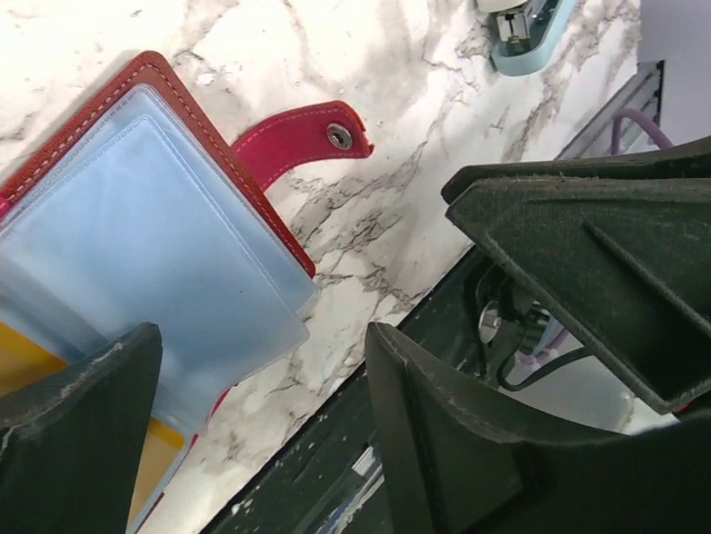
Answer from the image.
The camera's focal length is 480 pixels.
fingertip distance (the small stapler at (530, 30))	0.233 m
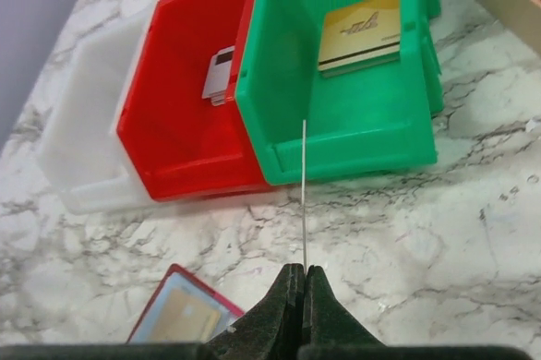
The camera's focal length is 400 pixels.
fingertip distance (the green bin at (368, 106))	0.194 m
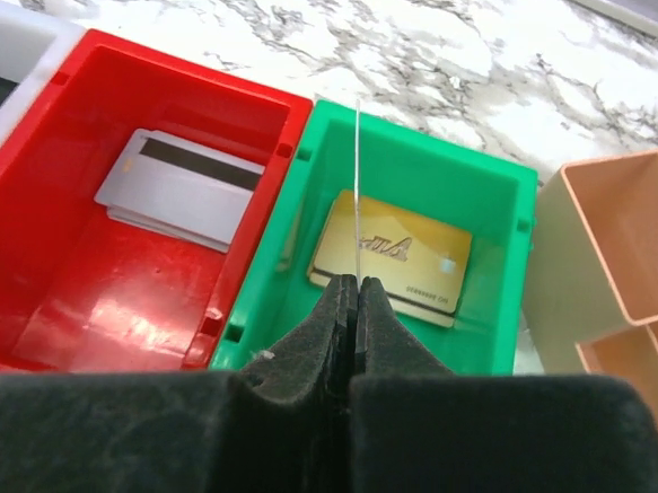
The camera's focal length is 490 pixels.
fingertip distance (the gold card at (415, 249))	0.146 m
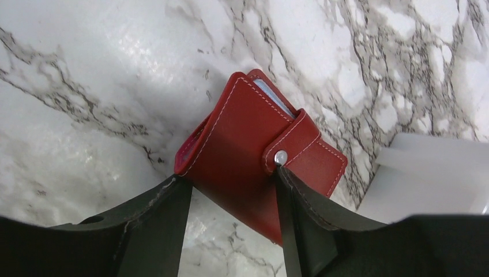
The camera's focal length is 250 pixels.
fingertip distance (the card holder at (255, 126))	0.031 m
